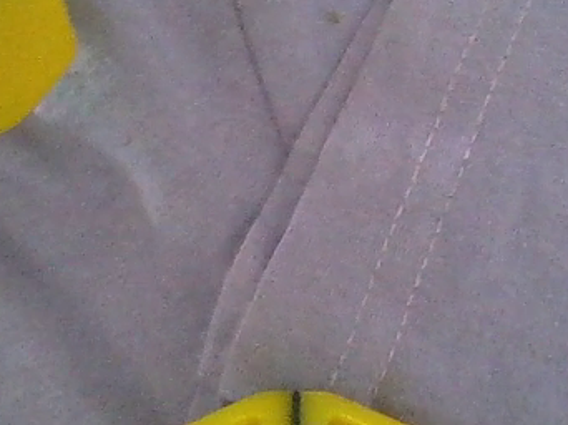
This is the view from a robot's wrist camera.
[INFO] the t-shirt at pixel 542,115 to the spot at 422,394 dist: 1.9 in
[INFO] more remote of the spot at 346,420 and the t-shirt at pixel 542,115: The t-shirt at pixel 542,115
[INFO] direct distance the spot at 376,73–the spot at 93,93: 2.0 in
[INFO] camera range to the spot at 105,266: 4.4 in
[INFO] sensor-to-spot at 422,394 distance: 3.8 in
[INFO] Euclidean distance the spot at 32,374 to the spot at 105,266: 0.8 in
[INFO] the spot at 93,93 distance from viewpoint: 4.5 in
